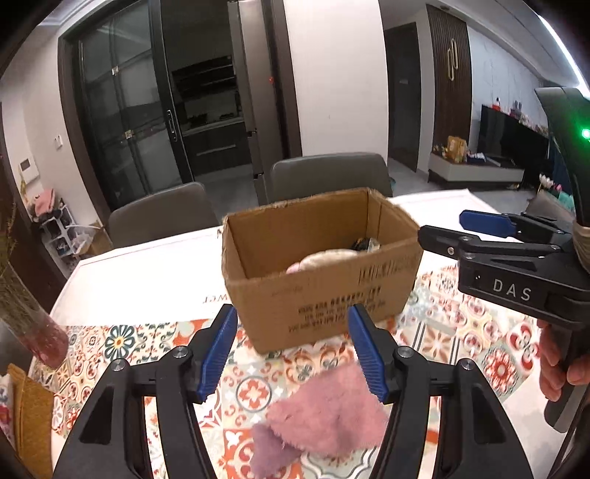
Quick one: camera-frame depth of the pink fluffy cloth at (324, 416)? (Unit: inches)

The depth is 7.7 in.

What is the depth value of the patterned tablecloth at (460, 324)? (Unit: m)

Roughly 0.282 m from the viewpoint.

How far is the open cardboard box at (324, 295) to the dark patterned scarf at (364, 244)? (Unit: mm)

Looks like 128 mm.

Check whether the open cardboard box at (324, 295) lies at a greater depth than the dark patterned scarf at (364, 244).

no

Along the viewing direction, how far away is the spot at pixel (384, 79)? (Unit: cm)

The spot at pixel (384, 79) sits about 101.0 cm away.

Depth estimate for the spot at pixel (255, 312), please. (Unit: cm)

About 23.3 cm from the camera.

